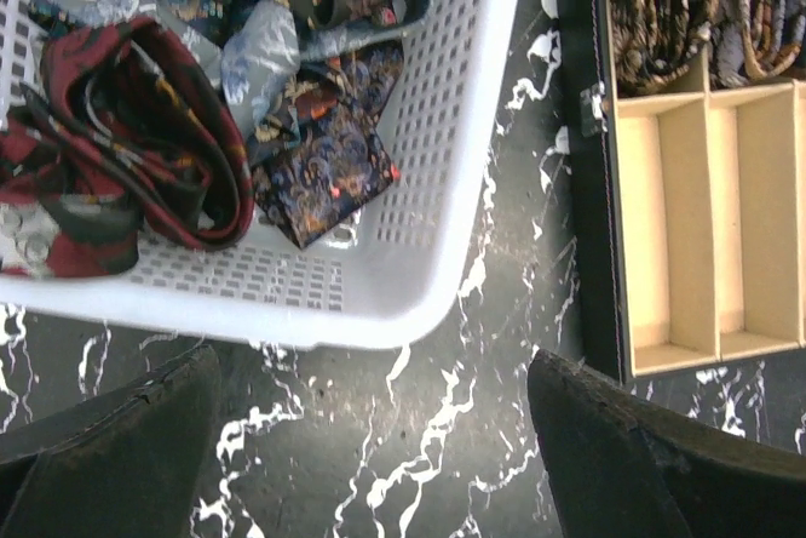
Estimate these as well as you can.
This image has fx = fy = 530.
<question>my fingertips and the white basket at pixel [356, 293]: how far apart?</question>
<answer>12.5cm</answer>
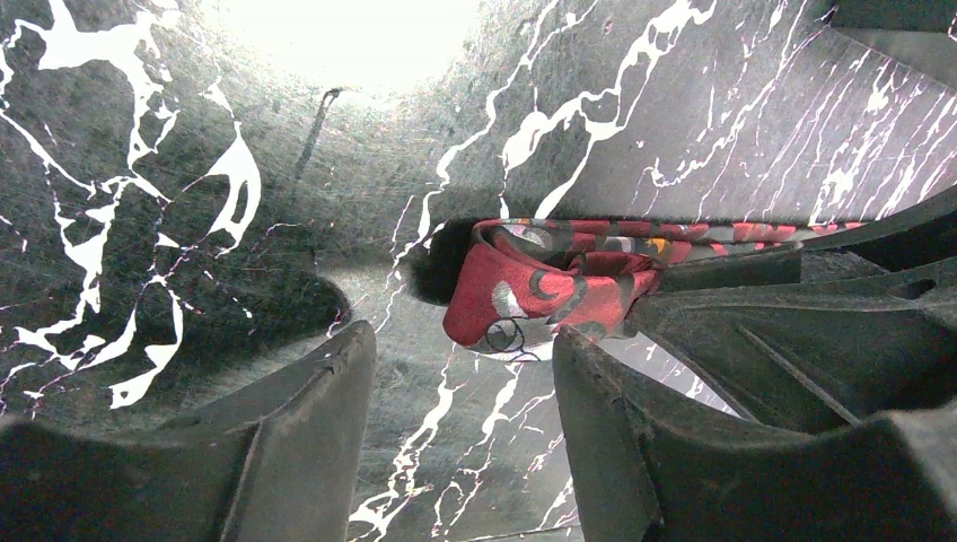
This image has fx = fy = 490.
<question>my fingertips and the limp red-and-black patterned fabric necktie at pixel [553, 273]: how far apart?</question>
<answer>3.3cm</answer>
